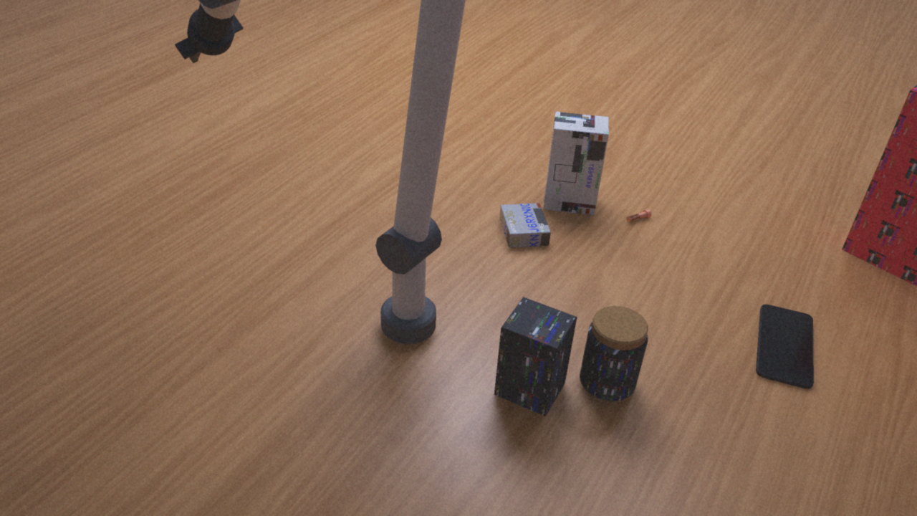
(1) Between the point at (899, 273) and the jar at pixel (614, 352), which is at greater depth? Format: JSON
Solution: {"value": "point at (899, 273)"}
(2) Which is further into the scene, the phone at pixel (785, 346) or the point at (509, 330)? Format: JSON
Solution: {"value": "phone at pixel (785, 346)"}
(3) I want to know how far the box at pixel (524, 225) is from the point at (586, 350). (Unit: m) Format: JSON
Solution: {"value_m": 0.33}
(4) At what distance from the camera does the point at (594, 336) appear? (Unit: m) Format: JSON
Solution: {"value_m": 1.05}
(5) how far away is the box at pixel (524, 225) from the camera in this shot
(Unit: m) Format: JSON
Solution: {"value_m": 1.35}
(6) How far off is the point at (484, 16) from whoever took this picture? (Unit: m) Format: JSON
Solution: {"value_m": 2.11}
